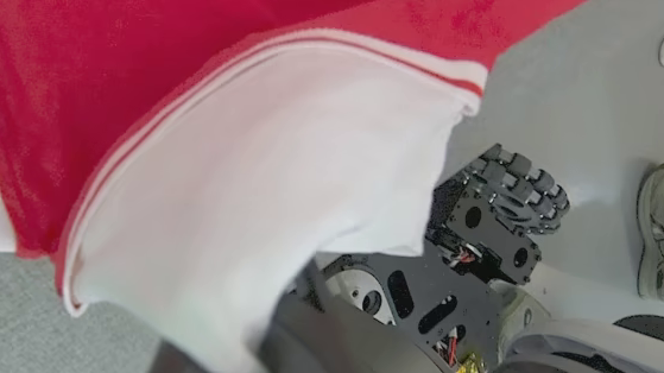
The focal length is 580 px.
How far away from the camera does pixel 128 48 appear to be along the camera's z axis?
194 millimetres

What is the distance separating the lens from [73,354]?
0.679 feet

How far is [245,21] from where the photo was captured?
0.214m

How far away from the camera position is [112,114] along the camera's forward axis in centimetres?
19.3

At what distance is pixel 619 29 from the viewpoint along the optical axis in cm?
35.6

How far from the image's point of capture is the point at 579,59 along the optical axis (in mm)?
339

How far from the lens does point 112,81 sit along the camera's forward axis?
19.2 cm

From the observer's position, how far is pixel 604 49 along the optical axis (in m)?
0.350

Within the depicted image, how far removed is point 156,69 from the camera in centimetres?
19.9
